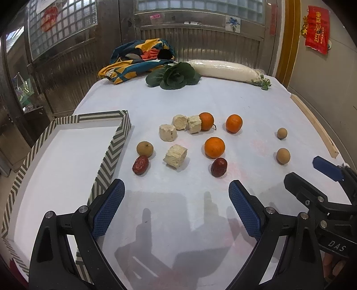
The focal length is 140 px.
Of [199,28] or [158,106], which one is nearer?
[158,106]

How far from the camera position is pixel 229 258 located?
0.348 ft

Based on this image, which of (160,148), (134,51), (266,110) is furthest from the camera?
(134,51)

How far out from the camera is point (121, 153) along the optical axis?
214 millimetres

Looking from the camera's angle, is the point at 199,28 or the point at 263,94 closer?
the point at 263,94

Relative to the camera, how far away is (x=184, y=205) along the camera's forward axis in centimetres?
15.7

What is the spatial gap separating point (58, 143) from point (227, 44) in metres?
0.76

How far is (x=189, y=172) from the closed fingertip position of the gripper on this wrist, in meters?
0.06

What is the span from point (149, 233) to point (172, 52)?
628mm

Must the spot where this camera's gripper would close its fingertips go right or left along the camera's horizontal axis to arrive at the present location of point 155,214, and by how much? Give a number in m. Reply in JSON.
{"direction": "left", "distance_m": 0.025}

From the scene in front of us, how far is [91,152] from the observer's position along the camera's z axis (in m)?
0.21

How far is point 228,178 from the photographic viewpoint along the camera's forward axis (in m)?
0.18

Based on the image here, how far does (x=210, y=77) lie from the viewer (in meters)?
0.45

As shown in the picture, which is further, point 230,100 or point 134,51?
point 134,51

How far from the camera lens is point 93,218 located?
6.2 cm

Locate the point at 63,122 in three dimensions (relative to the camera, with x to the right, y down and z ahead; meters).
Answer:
(-0.282, -0.058, 0.252)

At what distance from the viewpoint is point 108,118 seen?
9.76 inches

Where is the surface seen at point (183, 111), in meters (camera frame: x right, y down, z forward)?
(0.014, -0.073, 0.291)

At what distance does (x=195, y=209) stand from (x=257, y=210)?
0.312 ft

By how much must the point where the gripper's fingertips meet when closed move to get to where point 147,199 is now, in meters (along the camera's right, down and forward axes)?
(-0.037, 0.033, 0.031)

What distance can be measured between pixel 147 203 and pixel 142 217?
0.064 feet

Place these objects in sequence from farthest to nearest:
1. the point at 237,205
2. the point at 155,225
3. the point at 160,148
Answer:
1. the point at 160,148
2. the point at 155,225
3. the point at 237,205

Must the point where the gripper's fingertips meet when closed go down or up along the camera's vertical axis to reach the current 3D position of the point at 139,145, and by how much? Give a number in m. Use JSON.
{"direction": "up", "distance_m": 0.035}

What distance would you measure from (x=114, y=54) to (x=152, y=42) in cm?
18.0

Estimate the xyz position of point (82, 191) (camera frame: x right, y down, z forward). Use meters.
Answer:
(-0.139, 0.067, 0.161)

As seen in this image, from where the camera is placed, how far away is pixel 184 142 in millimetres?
229

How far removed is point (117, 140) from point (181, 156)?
0.10 metres
